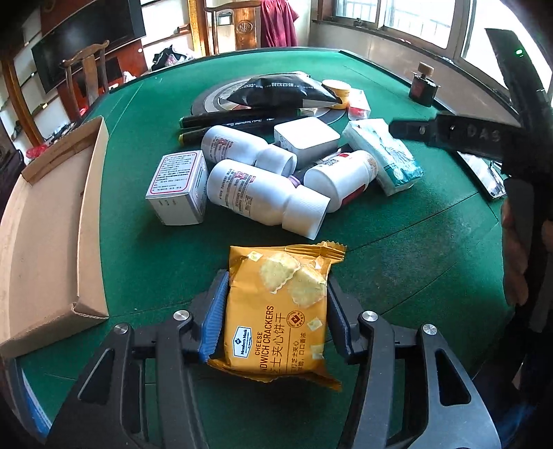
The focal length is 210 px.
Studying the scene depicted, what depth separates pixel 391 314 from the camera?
113 mm

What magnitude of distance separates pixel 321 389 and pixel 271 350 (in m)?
0.049

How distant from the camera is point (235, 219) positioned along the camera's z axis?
155 millimetres

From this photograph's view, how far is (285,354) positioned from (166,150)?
227 mm

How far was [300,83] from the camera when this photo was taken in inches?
7.83

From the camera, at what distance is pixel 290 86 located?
197 mm

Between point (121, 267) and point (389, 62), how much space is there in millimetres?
1759

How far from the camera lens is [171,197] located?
12.5 cm

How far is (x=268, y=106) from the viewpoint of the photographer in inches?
8.28

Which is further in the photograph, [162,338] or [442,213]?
[442,213]

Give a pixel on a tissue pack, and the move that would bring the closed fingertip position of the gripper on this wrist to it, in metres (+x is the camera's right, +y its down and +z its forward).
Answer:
(384,155), offset (0.091, -0.092, 0.020)

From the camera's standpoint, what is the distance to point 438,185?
17.8cm

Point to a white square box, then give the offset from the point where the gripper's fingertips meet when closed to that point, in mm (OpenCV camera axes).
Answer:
(306, 138), offset (29, -111, 43)

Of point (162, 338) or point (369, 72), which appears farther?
point (369, 72)

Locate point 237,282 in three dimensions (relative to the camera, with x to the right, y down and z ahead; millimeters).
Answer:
(-17, 26, 96)

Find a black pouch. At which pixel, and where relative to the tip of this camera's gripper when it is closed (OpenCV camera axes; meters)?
(277, 92), offset (0.004, -0.180, 0.069)

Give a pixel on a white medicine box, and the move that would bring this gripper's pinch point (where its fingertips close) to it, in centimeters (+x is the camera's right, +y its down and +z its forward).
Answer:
(178, 188), offset (-6.1, -5.9, -0.4)

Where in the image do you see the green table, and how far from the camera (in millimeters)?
[156,249], 140 millimeters

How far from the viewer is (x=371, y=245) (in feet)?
0.464

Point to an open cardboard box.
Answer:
(45, 249)

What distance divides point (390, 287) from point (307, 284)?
0.072 meters

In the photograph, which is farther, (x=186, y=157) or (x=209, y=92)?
(x=209, y=92)

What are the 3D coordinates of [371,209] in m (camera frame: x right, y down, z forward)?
(0.079, -0.013, 0.159)
